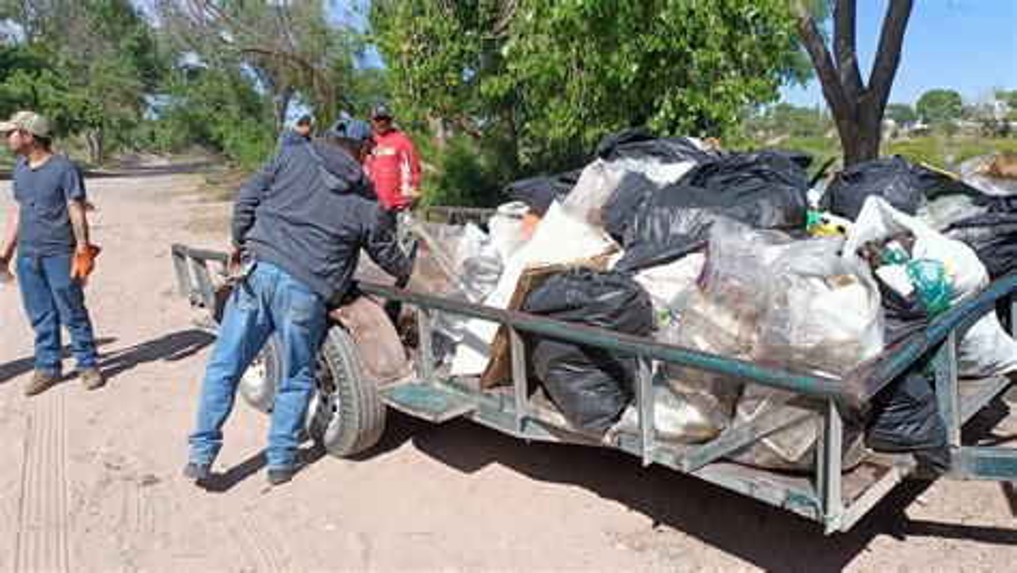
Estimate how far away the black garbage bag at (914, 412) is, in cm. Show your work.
Edge pixels: (919, 366), (919, 459)
True span: about 30.9 cm
Span in pixels = 459 - 366 = 93 px
Focal length: about 780 px
Depth = focal length * true span / span in pixels = 780 * 30.9 / 93 = 259.2 cm
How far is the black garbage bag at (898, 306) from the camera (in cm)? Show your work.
Edge pixels: (876, 273), (888, 348)
True span: about 25.1 cm
Span in pixels = sqrt((888 - 876)^2 + (348 - 273)^2) = 76 px
Depth = focal length * true span / span in pixels = 780 * 25.1 / 76 = 257.6 cm
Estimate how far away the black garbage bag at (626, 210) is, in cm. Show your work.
Edge pixels: (644, 175), (606, 232)
True span: about 34.9 cm
Span in pixels = sqrt((644 - 606)^2 + (232 - 175)^2) = 69 px
Depth = focal length * true span / span in pixels = 780 * 34.9 / 69 = 394.5 cm
